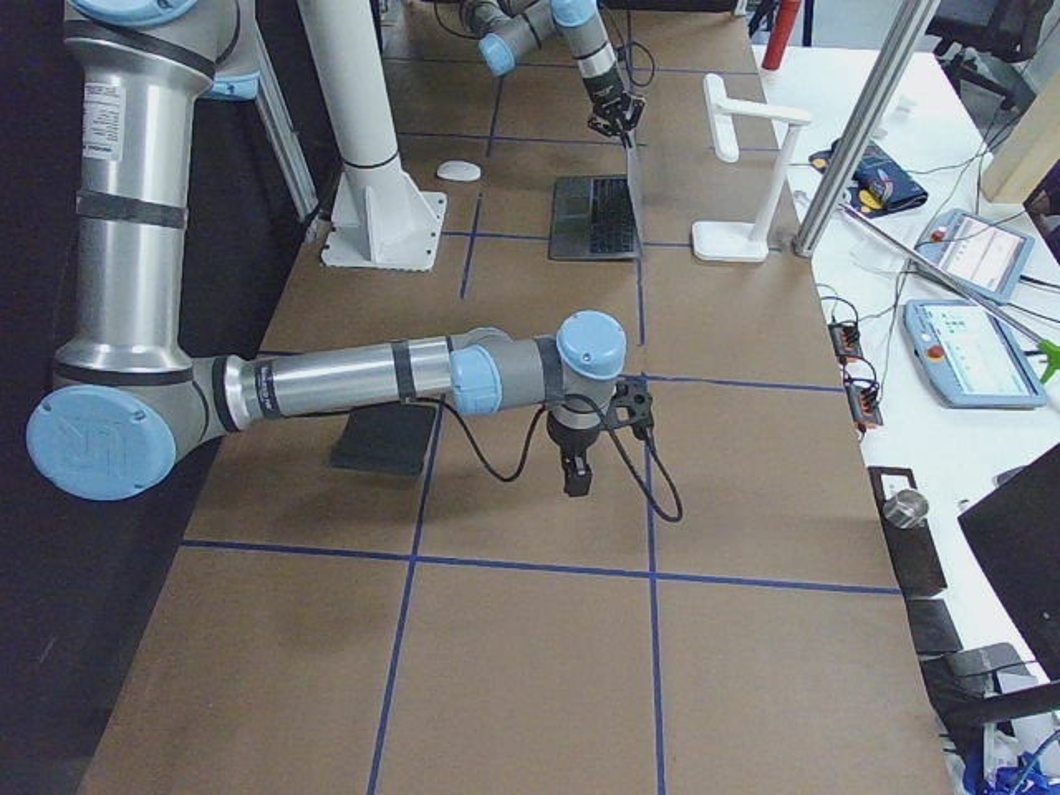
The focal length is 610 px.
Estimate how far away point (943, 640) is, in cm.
102.4
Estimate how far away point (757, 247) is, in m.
1.430
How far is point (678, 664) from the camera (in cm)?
92.9
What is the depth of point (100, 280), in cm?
55.5
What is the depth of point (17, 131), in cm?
72.7
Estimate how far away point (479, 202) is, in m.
1.555
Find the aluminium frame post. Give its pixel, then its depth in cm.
(827, 202), 131.5 cm
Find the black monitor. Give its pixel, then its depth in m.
(1014, 530), 0.898 m
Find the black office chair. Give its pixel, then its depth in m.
(979, 42), 3.151 m
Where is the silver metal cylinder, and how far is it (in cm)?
(908, 509), 108.4 cm
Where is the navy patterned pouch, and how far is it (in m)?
(880, 186), 1.714 m
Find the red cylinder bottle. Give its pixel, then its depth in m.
(782, 27), 2.008 m
